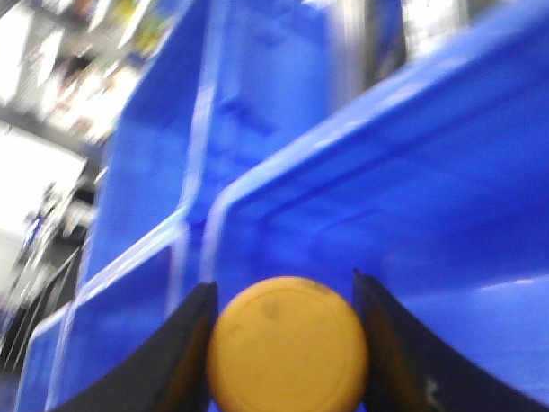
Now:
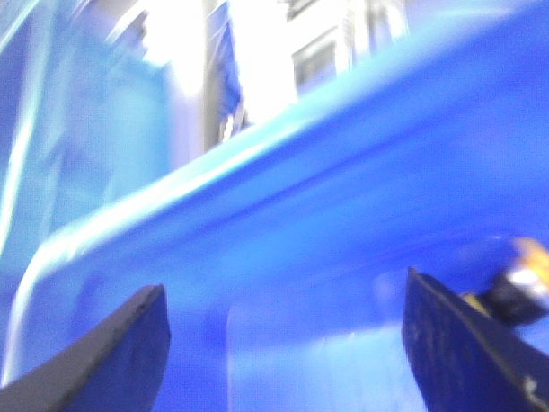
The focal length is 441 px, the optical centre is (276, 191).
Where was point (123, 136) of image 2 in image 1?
[287, 83]
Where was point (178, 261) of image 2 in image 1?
[343, 194]
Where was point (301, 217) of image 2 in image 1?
[472, 149]
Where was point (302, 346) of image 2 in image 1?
[464, 286]
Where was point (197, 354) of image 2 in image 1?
hidden
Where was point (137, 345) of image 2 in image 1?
on the gripper
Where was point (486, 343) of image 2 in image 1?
on the gripper
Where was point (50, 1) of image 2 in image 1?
out of view
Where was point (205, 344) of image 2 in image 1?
hidden
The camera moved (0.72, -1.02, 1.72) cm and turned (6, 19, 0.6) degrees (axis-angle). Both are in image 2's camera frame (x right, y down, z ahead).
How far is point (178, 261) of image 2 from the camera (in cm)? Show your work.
In image 1: (343, 194)
Lens distortion: small
With the camera's turn undone = (343, 194) rotated by (-6, -19, -0.6) degrees = (195, 241)
Shift in y = 241 - 261 = -20 px
Pixels from centre = 241 - 191 = 50 px
Depth = (focal length * move down - pixels from centre * move ahead) / shift = (441 * (-1.02) - 50 * 1.72) / (-20) = (-449.82 - 86) / (-20) = -535.82 / (-20) = 26.8 cm
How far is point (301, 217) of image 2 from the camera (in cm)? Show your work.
In image 1: (472, 149)
Lens distortion: small
With the camera's turn undone = (472, 149) rotated by (-6, -19, -0.6) degrees = (314, 196)
Shift in y = 196 - 217 = -21 px
Pixels from centre = 196 - 191 = 5 px
Depth = (focal length * move down - pixels from centre * move ahead) / shift = (441 * (-1.02) - 5 * 1.72) / (-21) = (-449.82 - 8.6) / (-21) = -458.42 / (-21) = 21.8 cm
